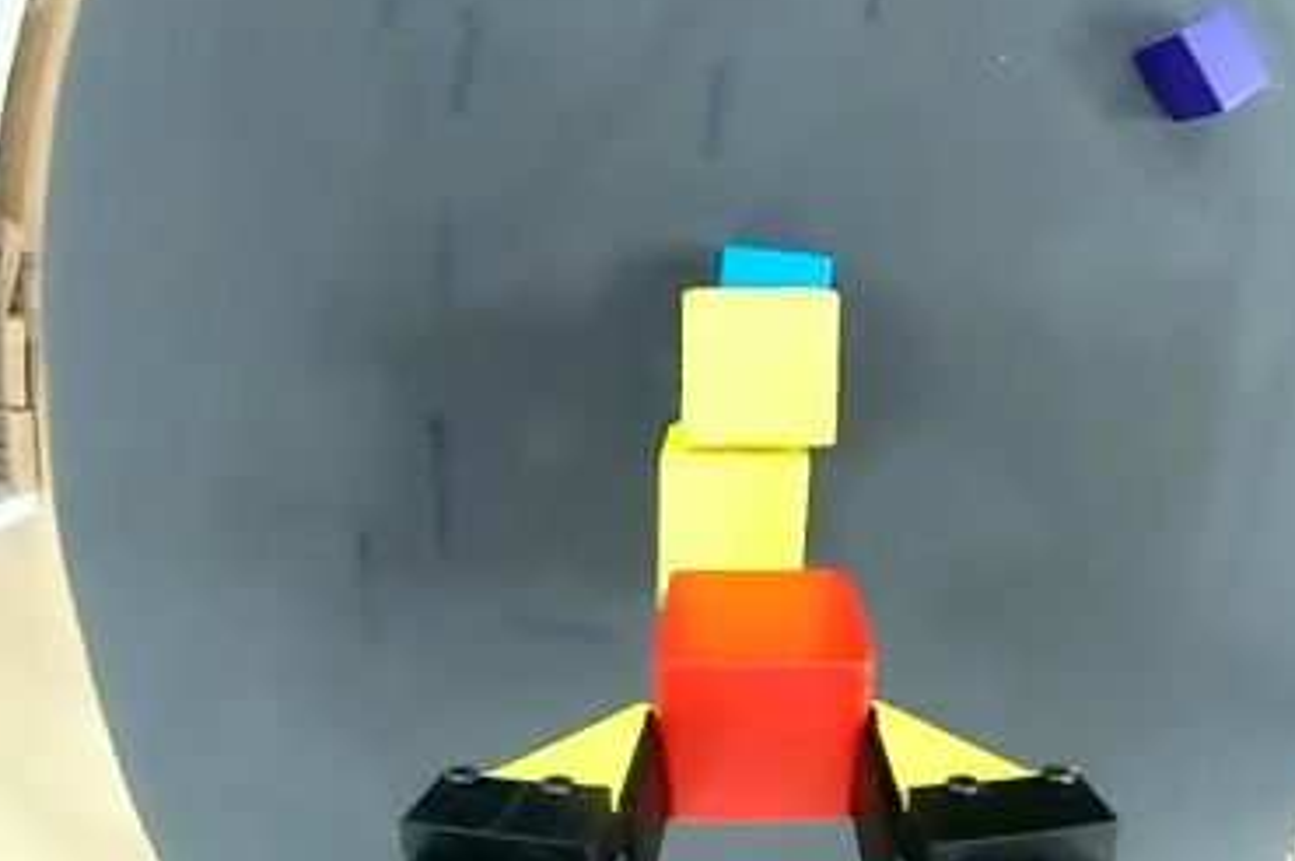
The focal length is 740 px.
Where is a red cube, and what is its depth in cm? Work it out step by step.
Location: (761, 694)
Endpoints: (656, 696), (873, 696)
Apparent span = 873 - 656 = 217 px
Physical span: about 3.1 cm
Depth = focal length * physical span / apparent span = 740 * 3.1 / 217 = 10.6 cm
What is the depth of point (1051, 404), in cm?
23.9
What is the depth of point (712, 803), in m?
0.106
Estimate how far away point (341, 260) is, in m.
0.216
